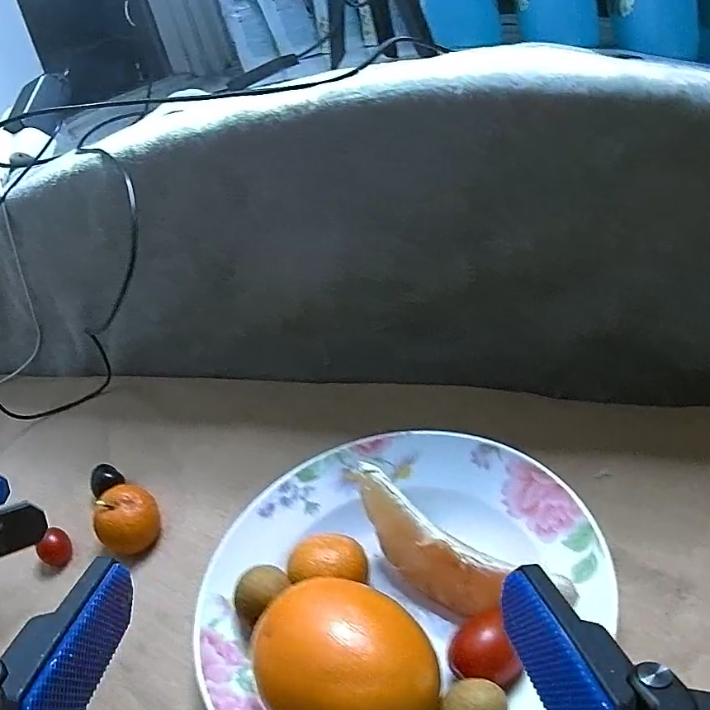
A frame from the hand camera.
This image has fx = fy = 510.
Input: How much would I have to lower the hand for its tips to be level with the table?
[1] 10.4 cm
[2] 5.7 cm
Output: 1
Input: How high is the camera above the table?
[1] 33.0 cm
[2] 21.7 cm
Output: 2
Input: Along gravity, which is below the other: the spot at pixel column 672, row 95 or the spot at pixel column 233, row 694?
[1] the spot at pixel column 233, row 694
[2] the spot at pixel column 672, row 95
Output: 1
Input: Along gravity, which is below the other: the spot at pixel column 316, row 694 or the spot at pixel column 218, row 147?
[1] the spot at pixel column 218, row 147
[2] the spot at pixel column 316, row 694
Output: 2
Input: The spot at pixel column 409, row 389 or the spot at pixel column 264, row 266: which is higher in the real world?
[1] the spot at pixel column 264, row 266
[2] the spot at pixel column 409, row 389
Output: 1
